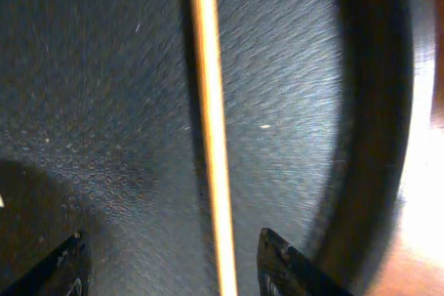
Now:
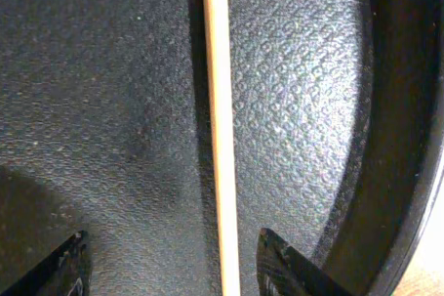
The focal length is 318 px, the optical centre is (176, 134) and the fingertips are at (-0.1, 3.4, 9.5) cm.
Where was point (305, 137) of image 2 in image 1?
[292, 133]
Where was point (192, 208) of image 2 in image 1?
[189, 200]
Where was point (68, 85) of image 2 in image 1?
[76, 88]
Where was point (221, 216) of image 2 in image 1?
[216, 210]
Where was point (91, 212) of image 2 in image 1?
[97, 203]
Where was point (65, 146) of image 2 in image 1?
[74, 142]
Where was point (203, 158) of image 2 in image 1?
[197, 153]
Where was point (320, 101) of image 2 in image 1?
[305, 99]
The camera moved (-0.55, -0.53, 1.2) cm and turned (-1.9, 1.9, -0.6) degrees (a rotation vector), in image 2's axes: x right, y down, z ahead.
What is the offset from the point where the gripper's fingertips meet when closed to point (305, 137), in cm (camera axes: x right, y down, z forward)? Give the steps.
Same point in image 1: (292, 133)
Lens distortion: small
With the camera's turn undone = (292, 133) rotated by (1.9, -1.9, 0.6) degrees = (280, 124)
Parallax in x = 280 - 305 = -25 px
Pixels from centre = 280 - 176 = 104 px
Depth = (focal length * move right - pixels from centre * move ahead) / parallax = (318 * (-0.55) - 104 * 1.2) / (-25) = (-174.9 - 124.8) / (-25) = -299.7 / (-25) = 12.0 cm
Right of the camera = (x - centre x) * depth / focal length = (305 - 176) * 12.0 / 318 = 4.9 cm
Down from the camera = (y - centre y) * depth / focal length = (137 - 134) * 12.0 / 318 = 0.1 cm
From the fingertips = (right, down, depth) - fingertips = (4.9, 0.1, 12.0) - (-0.1, 3.4, 9.5) = (5.0, -3.3, 2.5) cm
Between the fingers? no
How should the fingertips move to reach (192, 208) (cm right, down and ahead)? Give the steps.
Same point in image 1: (189, 200)
Lens distortion: small
With the camera's turn undone = (189, 200) rotated by (1.9, -1.9, 0.6) degrees = (178, 189)
Parallax in y = 189 - 208 = -19 px
Pixels from centre = 189 - 134 = 55 px
Depth = (focal length * move down - pixels from centre * move ahead) / parallax = (318 * (-0.53) - 55 * 1.2) / (-19) = (-168.54 - 66) / (-19) = -234.54 / (-19) = 12.3 cm
Right of the camera = (x - centre x) * depth / focal length = (192 - 176) * 12.3 / 318 = 0.6 cm
Down from the camera = (y - centre y) * depth / focal length = (208 - 134) * 12.3 / 318 = 2.9 cm
From the fingertips = (right, down, depth) - fingertips = (0.6, 2.9, 12.3) - (-0.1, 3.4, 9.5) = (0.7, -0.5, 2.8) cm
Between the fingers? no
